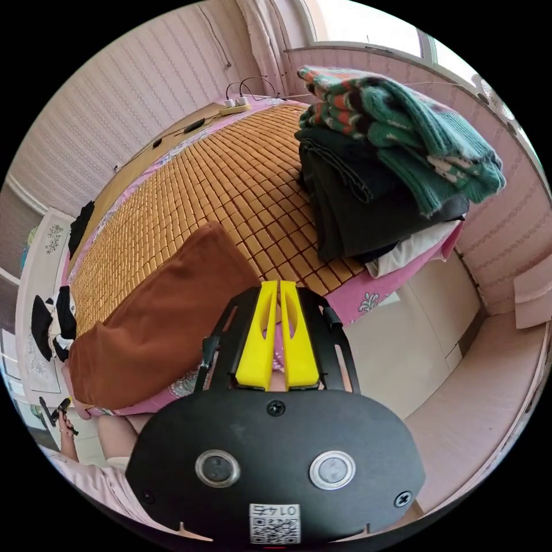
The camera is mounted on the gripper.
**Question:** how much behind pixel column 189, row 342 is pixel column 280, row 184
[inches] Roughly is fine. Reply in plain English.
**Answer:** Behind pixel column 189, row 342, at a greater camera distance, sits pixel column 280, row 184, by 2 inches.

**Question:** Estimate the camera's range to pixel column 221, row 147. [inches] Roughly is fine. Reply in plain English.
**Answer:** Looking through the camera, pixel column 221, row 147 is about 16 inches away.

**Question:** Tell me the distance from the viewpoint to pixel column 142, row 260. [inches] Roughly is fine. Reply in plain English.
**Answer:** Pixel column 142, row 260 sits 13 inches from the camera.

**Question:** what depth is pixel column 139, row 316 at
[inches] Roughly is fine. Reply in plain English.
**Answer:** Seen from the camera, pixel column 139, row 316 lies at a depth of 10 inches.

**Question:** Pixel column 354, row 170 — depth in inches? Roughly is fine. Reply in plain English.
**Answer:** Relative to the camera, pixel column 354, row 170 sits at a depth of 6 inches.

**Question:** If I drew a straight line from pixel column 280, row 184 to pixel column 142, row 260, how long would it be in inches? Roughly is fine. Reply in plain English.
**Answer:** The actual distance between pixel column 280, row 184 and pixel column 142, row 260 is close to 15 inches.

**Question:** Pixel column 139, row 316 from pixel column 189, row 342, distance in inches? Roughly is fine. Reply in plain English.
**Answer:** Going straight from pixel column 139, row 316 to pixel column 189, row 342 covers 6 inches.

